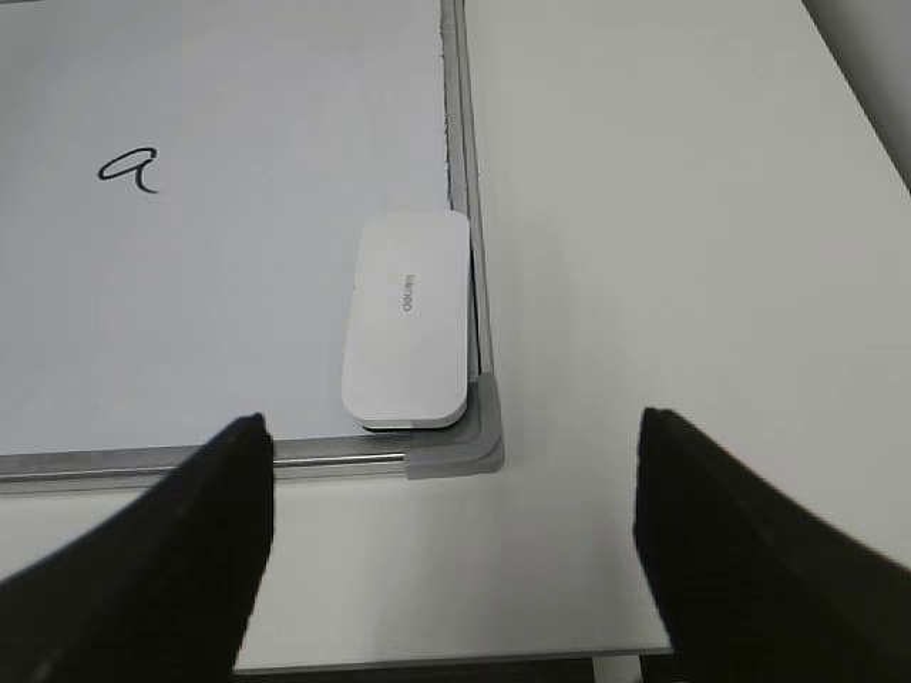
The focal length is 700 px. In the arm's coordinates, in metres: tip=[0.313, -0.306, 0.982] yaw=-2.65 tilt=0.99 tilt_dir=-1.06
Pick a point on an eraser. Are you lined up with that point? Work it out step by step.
Eraser: pixel (410, 318)
Where the gripper would land if lowered straight down: (460, 638)
Gap right in the picture: about -0.021 m
Gap up in the picture: about 0.144 m
Picture right, in the arm's axes = (cos(yaw), sin(yaw)) = (cos(-2.65), sin(-2.65)) = (-0.882, -0.472)
Picture up, in the arm's axes = (-sin(yaw), cos(yaw)) = (0.472, -0.882)
Move = gap right * picture right + gap up * picture up = -0.021 * (-0.882, -0.472) + 0.144 * (0.472, -0.882) = (0.086, -0.117) m
Target = tip + move = (0.313, -0.306) + (0.086, -0.117) = (0.399, -0.423) m
Distance to move = sqrt(0.086^2 + (-0.117)^2) = 0.145 m
Lined up (within 0.02 m)? 0.145 >= 0.02, so no
